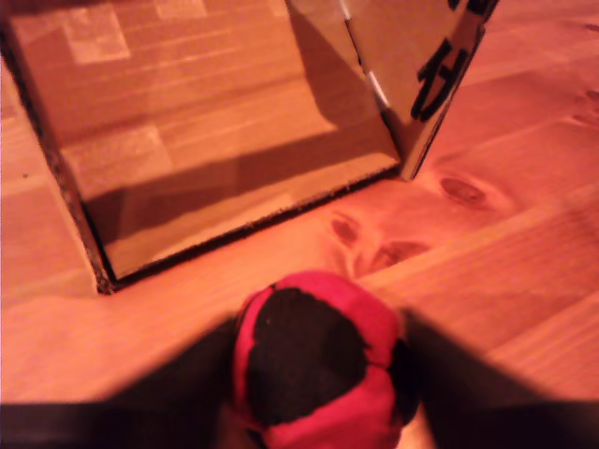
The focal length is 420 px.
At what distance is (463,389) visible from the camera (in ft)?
0.265

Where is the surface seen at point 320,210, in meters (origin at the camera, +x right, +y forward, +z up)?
(0.008, 0.189, 0.008)

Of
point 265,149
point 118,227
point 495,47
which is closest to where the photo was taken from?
point 118,227

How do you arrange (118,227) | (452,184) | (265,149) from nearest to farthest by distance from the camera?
(118,227), (265,149), (452,184)

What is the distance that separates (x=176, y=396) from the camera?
0.080 meters

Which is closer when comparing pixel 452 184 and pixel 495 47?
pixel 452 184

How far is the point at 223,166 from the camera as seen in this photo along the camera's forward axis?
16.8 centimetres

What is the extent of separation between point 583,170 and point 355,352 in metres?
0.202

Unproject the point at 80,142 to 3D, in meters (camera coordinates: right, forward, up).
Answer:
(-0.078, 0.150, 0.030)

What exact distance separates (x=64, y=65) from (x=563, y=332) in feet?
0.701

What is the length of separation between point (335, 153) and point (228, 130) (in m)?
0.048

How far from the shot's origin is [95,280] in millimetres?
145

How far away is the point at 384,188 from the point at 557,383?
104 millimetres

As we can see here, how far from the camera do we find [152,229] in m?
0.156

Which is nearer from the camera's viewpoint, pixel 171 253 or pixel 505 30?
pixel 171 253

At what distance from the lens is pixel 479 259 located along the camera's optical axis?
18.4cm

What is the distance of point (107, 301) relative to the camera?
15.1cm

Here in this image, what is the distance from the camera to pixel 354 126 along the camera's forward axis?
0.191m

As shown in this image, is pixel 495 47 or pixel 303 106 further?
pixel 495 47

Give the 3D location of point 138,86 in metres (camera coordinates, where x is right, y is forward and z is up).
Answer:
(-0.061, 0.159, 0.053)

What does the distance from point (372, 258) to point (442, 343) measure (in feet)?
0.253

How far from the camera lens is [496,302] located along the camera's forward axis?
0.173m

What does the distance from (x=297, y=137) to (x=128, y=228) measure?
77mm
